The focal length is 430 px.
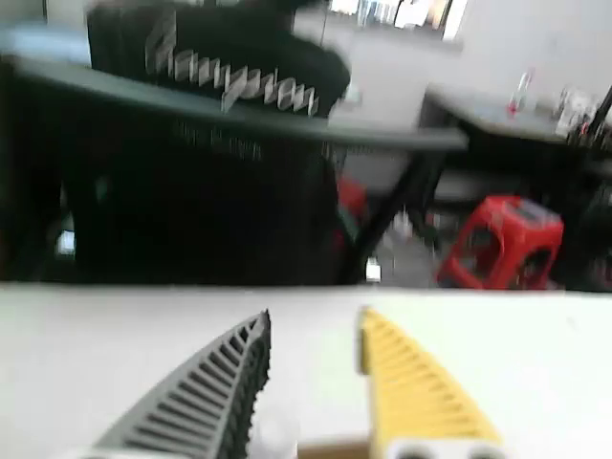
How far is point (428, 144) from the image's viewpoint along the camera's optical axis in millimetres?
545

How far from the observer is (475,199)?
241.4 centimetres

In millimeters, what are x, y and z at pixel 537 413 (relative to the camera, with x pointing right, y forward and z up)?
(209, 391, -163)

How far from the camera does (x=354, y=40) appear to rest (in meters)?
2.30

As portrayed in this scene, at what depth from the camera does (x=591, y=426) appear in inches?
14.87

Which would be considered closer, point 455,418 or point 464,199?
point 455,418

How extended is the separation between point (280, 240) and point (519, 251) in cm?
131.0

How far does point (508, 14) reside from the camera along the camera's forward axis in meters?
2.33

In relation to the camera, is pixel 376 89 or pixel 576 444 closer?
pixel 576 444

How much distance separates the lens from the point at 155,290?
1.526 ft

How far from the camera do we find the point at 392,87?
8.009 ft

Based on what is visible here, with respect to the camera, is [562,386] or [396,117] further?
[396,117]

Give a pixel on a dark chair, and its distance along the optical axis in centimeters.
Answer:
[211,172], 50.2 centimeters

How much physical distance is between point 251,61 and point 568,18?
2584mm

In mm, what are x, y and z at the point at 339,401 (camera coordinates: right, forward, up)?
(28, 372, -144)

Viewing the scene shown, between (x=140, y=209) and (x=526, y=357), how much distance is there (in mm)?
466

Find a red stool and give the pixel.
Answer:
(507, 240)

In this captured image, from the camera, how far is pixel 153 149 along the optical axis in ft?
1.57

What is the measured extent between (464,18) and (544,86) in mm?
656
